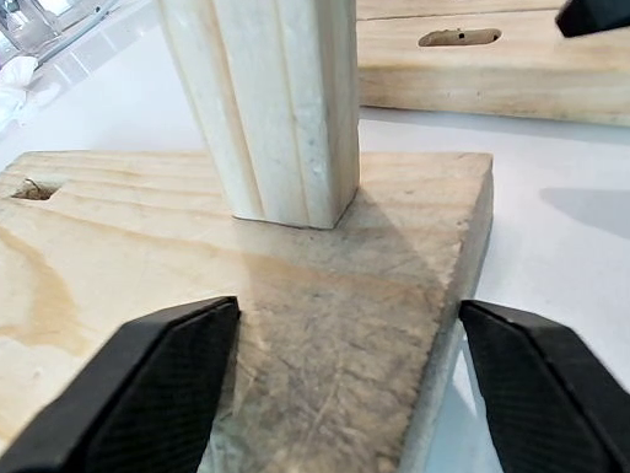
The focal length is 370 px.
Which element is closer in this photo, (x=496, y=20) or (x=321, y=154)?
(x=321, y=154)

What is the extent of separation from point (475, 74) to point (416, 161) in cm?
7.7

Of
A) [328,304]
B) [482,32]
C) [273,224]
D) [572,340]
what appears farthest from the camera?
[482,32]

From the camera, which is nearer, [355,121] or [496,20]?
[355,121]

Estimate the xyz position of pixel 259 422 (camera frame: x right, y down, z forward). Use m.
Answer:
(-0.012, 0.041, 0.079)

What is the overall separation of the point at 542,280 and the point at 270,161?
9.0 cm

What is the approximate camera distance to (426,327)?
0.264 feet

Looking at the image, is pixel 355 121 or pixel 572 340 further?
pixel 355 121

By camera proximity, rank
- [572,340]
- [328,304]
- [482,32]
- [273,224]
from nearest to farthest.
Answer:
[572,340], [328,304], [273,224], [482,32]

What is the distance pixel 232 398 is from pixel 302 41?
0.081 m

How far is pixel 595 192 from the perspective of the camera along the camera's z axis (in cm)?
12.9

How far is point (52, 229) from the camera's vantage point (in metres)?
0.154

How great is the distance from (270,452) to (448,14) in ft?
0.703

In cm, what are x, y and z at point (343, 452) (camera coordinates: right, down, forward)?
(0.5, 4.2, 6.8)

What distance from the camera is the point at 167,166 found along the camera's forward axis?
0.163m

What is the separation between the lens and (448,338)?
3.51 inches

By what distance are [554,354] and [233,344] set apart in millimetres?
72

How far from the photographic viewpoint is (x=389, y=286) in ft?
0.295

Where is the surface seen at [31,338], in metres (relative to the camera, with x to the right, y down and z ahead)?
(-0.087, 0.032, 0.119)

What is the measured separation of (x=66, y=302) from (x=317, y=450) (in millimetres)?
99

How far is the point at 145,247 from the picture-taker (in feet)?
0.429

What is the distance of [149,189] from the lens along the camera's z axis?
15.3 centimetres

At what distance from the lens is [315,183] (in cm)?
10.4
